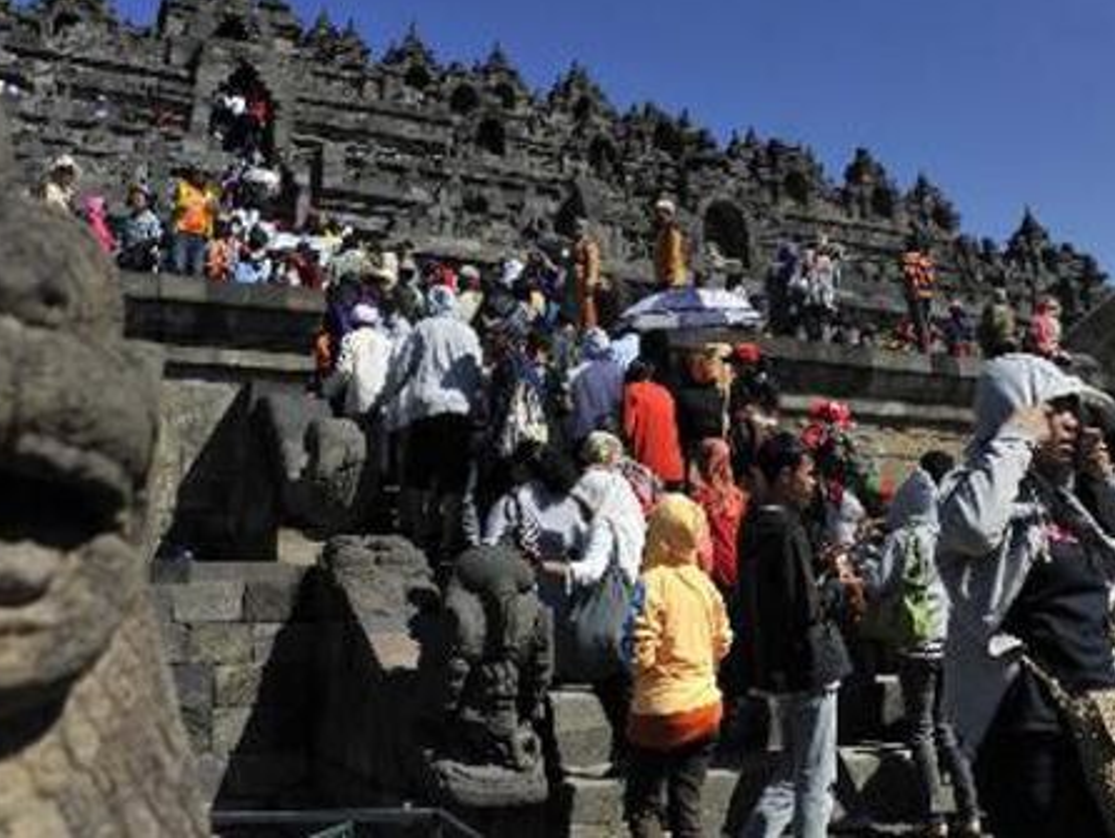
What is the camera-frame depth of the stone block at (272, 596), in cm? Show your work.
Opposite edges: (243, 594), (301, 594)
Real size parallel to the image plane ~ 28.4 cm
Apparent size = 301 - 243 = 58 px
Focal length ~ 1240 px
Depth = focal length * real size / apparent size = 1240 * 28.4 / 58 = 607.2 cm
